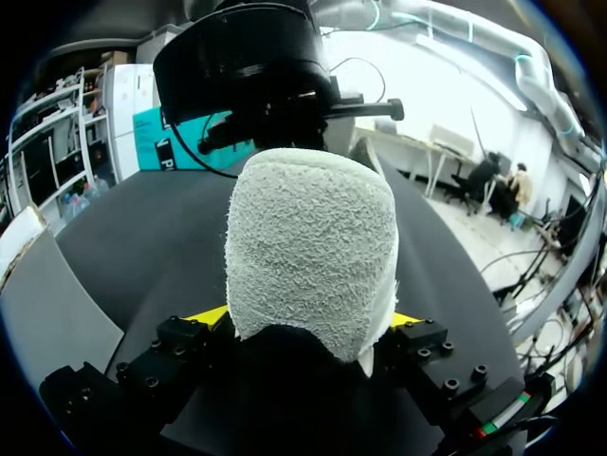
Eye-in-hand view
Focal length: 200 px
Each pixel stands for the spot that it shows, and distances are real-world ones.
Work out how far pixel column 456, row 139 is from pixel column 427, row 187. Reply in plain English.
Estimated: 1.3 m.
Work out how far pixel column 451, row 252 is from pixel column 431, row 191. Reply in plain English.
Estimated: 2.9 m.
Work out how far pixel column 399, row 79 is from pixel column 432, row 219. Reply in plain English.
Estimated: 3.2 m.
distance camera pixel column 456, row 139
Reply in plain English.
Close to 2.5 m.
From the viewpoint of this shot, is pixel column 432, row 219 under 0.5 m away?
yes
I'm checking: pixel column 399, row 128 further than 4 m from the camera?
no
